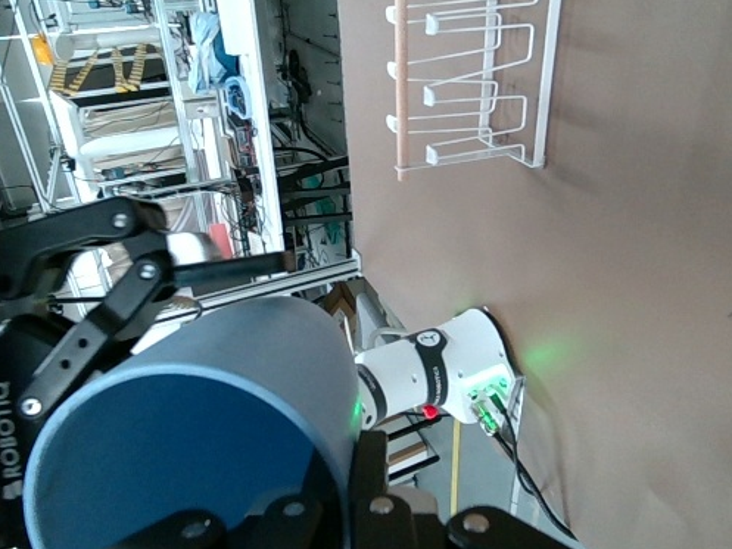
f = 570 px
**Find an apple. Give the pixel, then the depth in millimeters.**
Not found

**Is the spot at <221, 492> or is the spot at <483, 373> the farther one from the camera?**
The spot at <483, 373>

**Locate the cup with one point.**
<178, 442>

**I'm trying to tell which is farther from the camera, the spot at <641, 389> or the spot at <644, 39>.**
The spot at <641, 389>

